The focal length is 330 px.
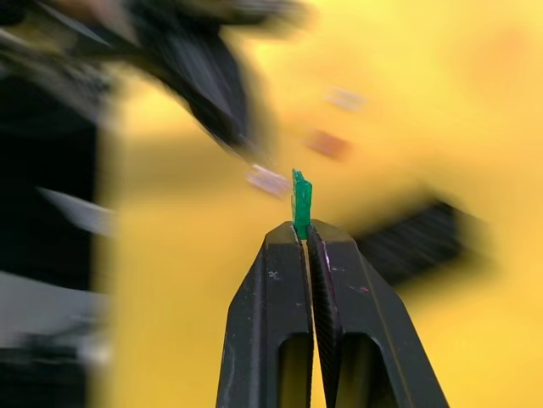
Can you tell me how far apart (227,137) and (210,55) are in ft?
0.139

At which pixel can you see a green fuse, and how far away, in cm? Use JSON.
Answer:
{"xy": [302, 202], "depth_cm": 9.7}

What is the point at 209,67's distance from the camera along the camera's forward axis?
0.464 feet

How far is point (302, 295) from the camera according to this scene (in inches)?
2.54

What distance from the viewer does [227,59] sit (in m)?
0.146

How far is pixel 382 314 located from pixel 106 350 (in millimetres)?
251

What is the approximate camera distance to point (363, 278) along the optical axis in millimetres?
68

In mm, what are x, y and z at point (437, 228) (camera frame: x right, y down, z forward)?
(96, 15, 191)

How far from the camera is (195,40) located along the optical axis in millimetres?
148

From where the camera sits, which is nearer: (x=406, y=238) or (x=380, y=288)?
(x=380, y=288)

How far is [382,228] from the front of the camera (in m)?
0.200

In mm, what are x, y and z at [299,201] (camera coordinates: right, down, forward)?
(8, 0, 98)

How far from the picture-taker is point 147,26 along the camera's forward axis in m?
0.147

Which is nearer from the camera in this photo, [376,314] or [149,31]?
[376,314]

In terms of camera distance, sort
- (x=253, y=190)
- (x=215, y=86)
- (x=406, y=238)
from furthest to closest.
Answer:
(x=253, y=190) → (x=406, y=238) → (x=215, y=86)

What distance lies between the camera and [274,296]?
0.210 ft

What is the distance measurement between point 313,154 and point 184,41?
155mm

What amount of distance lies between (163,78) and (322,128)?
170 mm
